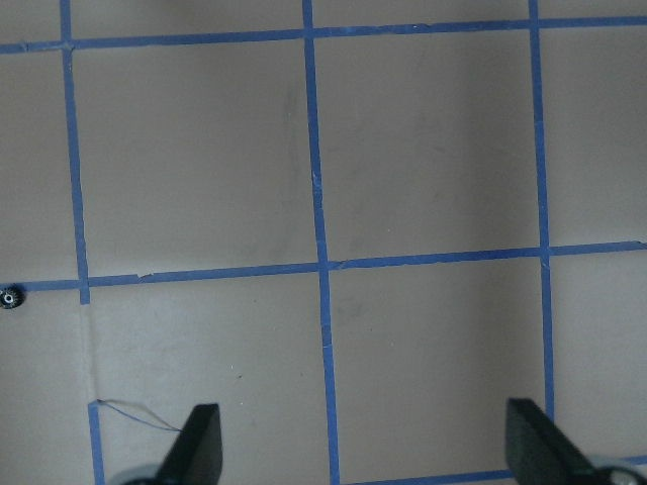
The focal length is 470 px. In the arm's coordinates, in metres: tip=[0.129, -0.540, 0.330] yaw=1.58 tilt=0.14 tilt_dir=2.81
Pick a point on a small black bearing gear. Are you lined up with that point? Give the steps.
Small black bearing gear: at (12, 297)
Spot straight below the gripper: (323, 305)
Error right in the image ≈ -0.313 m
Error up in the image ≈ 0.018 m
Image right, in the arm's axes = (cos(yaw), sin(yaw)) = (cos(1.58), sin(1.58)) = (-0.009, 1.000)
Image up, in the arm's axes = (-sin(yaw), cos(yaw)) = (-1.000, -0.009)
Move = error right × image right + error up × image up = -0.313 × (-0.009, 1.000) + 0.018 × (-1.000, -0.009) = (-0.015, -0.313) m
Target = tip + move = (0.129, -0.540) + (-0.015, -0.313) = (0.114, -0.853) m
Length of the move = √((-0.015)² + (-0.313)²) = 0.313 m
Lined up (within 0.02 m)? 0.313 ≥ 0.02, so no
